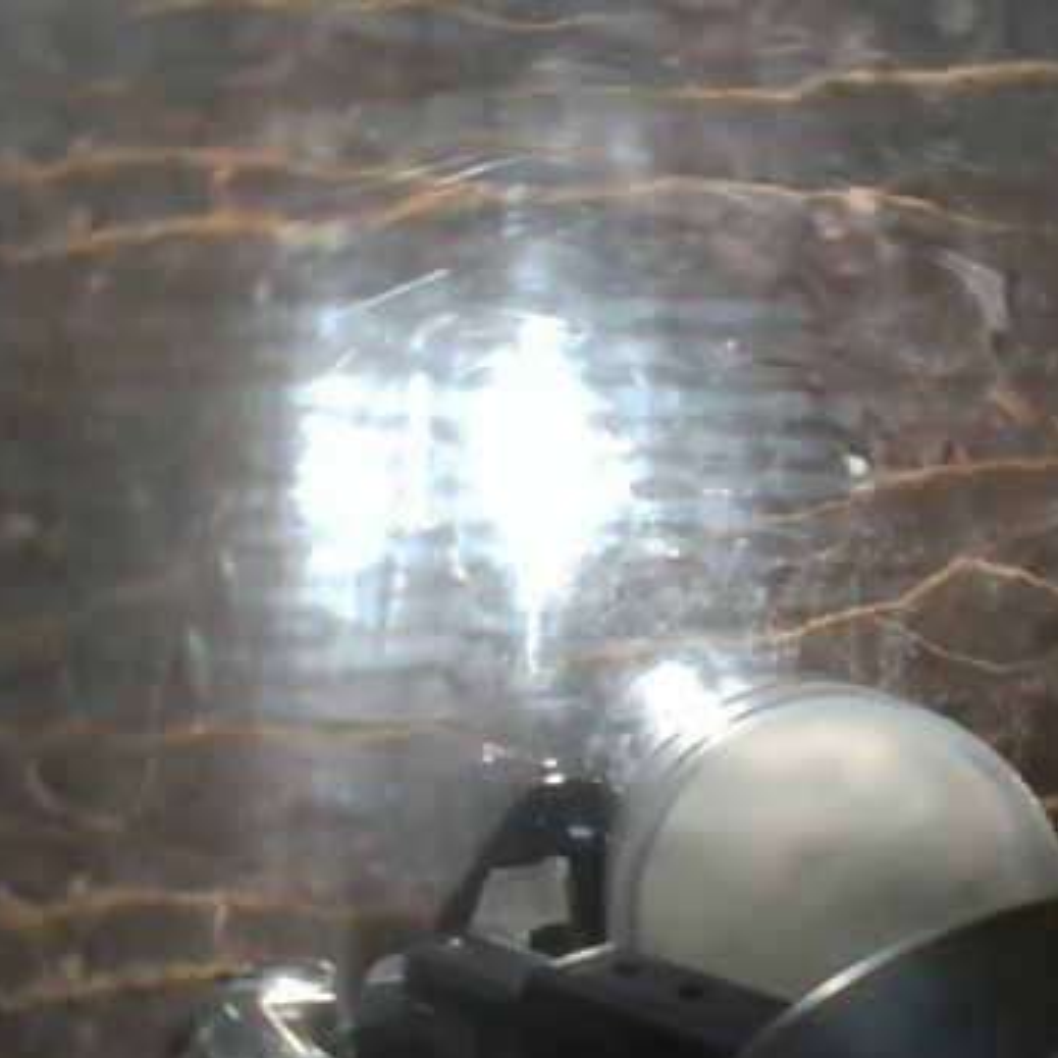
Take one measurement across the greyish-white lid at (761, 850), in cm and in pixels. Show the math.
Real span: about 6.0 cm
Opposite edges: (611, 912), (996, 755)
Span in the image = sqrt((996 - 611)^2 + (912 - 755)^2) = 416 px
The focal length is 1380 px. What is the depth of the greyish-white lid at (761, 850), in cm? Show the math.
Distance from the camera = focal length * real span / span in the image = 1380 * 6.0 / 416 = 19.9 cm
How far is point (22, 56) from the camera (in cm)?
27.6
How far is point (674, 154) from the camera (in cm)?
27.9
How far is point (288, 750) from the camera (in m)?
0.270
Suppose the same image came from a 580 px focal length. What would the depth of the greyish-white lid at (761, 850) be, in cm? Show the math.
Distance from the camera = focal length * real span / span in the image = 580 * 6.0 / 416 = 8.4 cm
